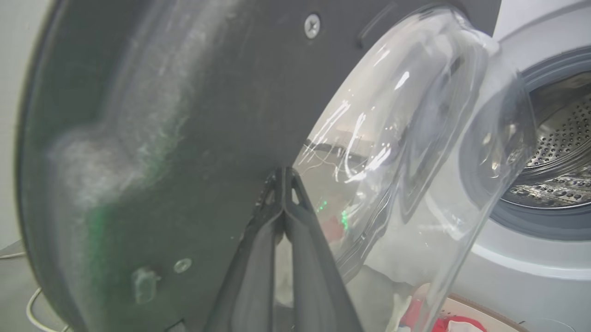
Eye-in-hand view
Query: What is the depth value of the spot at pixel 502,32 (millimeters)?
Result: 306 millimeters
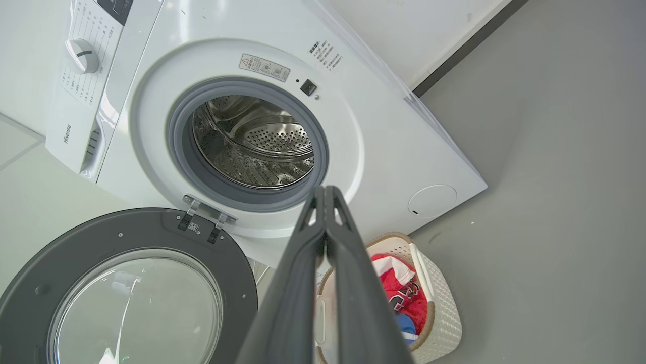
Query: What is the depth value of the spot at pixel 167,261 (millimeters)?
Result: 527 millimeters
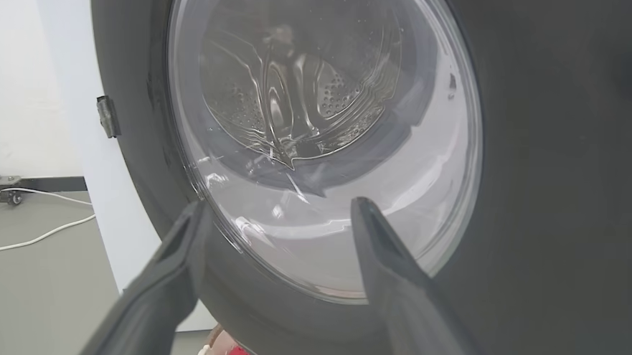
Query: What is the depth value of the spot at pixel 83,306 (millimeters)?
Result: 693 millimeters
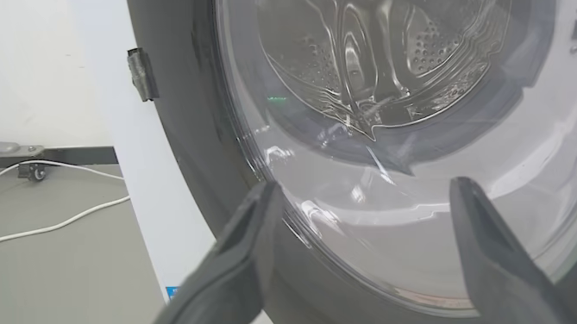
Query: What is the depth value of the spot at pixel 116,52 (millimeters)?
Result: 441 millimeters
